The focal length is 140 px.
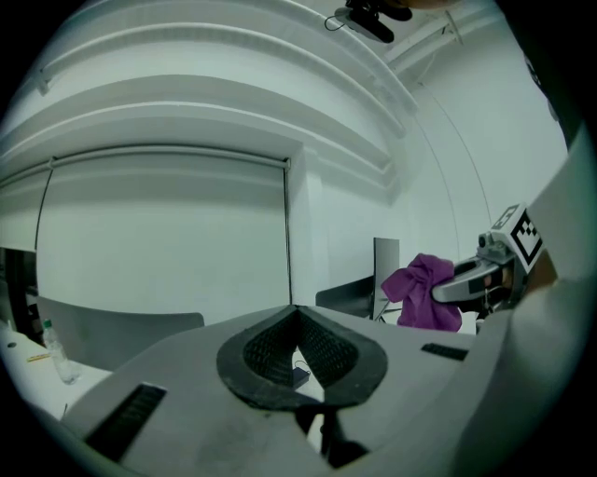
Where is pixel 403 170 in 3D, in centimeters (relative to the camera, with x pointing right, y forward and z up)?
(104.6, 111.0, 65.0)

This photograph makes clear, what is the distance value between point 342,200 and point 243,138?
26.98 inches

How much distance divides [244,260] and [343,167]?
2.928 feet

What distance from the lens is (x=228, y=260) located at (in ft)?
2.161

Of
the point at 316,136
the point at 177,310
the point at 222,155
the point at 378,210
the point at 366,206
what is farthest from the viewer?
the point at 378,210

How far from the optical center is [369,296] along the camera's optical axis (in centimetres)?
74.7

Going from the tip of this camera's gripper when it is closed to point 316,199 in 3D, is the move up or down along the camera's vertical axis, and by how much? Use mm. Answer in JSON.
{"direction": "up", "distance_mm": 245}

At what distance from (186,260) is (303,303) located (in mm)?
624

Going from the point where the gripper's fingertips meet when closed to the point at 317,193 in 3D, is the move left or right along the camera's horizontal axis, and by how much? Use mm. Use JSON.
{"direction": "right", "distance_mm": 101}

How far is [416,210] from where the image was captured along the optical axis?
1.044m

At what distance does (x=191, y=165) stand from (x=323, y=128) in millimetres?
874

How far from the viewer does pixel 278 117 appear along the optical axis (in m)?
0.693

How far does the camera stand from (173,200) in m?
0.554

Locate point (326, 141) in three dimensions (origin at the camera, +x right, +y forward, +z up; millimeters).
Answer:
(204, 865, 676)

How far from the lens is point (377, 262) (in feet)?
1.646

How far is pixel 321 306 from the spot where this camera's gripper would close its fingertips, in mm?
521

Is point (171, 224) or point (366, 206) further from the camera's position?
point (366, 206)

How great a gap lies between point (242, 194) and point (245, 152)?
27.5 cm

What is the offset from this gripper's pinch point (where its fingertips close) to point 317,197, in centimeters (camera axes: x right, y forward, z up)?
(10.0, 60.3, 26.2)

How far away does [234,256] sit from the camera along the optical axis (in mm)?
677

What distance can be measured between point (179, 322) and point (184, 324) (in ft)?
0.051

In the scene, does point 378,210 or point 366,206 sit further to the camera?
point 378,210

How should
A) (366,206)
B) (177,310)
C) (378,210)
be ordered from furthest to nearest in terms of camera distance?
(378,210), (366,206), (177,310)

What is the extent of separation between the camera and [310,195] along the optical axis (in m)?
0.692

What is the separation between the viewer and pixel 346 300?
640 mm

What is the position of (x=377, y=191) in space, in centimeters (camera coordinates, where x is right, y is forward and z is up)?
(71.6, 112.0, 40.7)

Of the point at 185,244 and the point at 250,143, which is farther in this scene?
the point at 250,143
